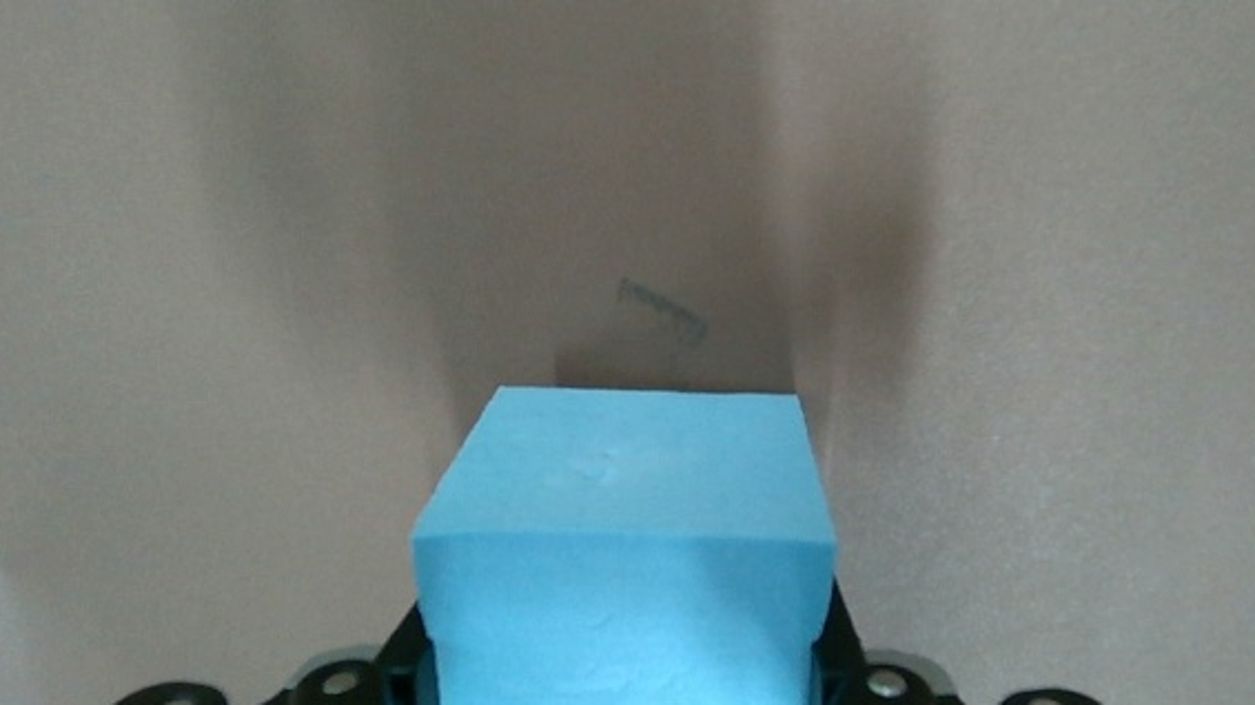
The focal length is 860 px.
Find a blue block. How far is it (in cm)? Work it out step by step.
Pixel: (626, 546)
Edge pixels: (422, 610), (825, 610)
Apparent size = 825 - 422 = 403 px
Actual size ≈ 5.6 cm
Distance from the camera = focal length * actual size / apparent size = 860 * 5.6 / 403 = 12.0 cm
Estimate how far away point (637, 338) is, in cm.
17.7
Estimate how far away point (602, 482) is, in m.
0.130
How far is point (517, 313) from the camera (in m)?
0.180
